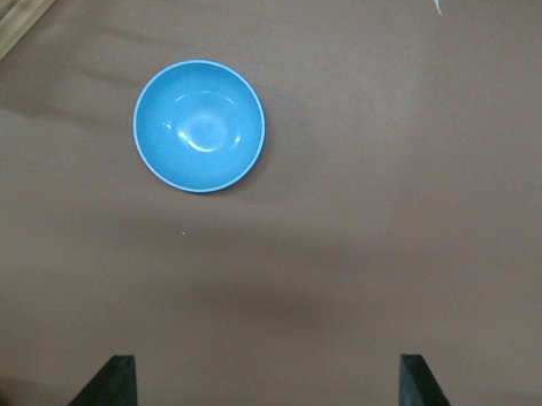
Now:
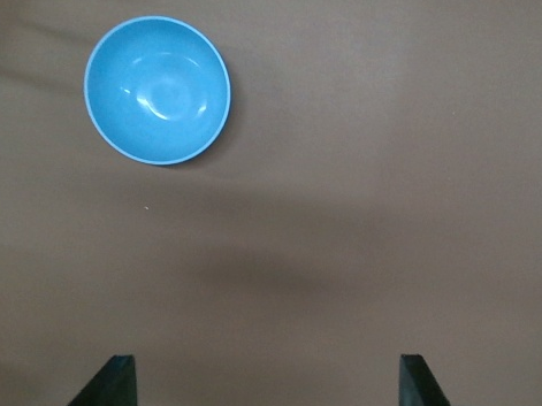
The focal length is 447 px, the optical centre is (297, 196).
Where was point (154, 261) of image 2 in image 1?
[190, 283]
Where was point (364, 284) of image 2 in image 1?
[386, 300]
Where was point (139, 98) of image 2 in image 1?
[179, 132]
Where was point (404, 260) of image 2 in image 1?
[423, 276]
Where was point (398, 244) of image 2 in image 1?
[417, 261]
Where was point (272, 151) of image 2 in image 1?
[299, 178]
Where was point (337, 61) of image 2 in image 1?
[357, 96]
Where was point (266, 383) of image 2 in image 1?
[296, 398]
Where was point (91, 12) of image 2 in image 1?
[135, 57]
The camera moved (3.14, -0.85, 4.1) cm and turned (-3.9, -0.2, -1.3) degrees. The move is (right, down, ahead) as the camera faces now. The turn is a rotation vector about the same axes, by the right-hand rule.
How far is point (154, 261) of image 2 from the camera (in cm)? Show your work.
Match in image 1: (190, 283)
Lens distortion: small
With the camera's turn undone = (190, 283) rotated by (3.9, 0.2, 1.3) degrees = (191, 249)
Shift in x = 191 − 154 = 37 px
Pixels from centre = 191 − 297 = -106 px
Depth = (focal length × move right − pixels from centre × move ahead) / shift = (447 × 3.14 − (-106) × 4.1) / 37 = (1403.58 − (-434.6)) / 37 = 1838.18 / 37 = 49.7 cm
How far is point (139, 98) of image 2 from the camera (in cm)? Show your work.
Match in image 1: (179, 132)
Lens distortion: small
With the camera's turn undone = (179, 132) rotated by (3.9, 0.2, 1.3) degrees = (181, 98)
Shift in x = 181 − 139 = 42 px
Pixels from centre = 181 − 297 = -116 px
Depth = (focal length × move right − pixels from centre × move ahead) / shift = (447 × 3.14 − (-116) × 4.1) / 42 = (1403.58 − (-475.6)) / 42 = 1879.18 / 42 = 44.7 cm
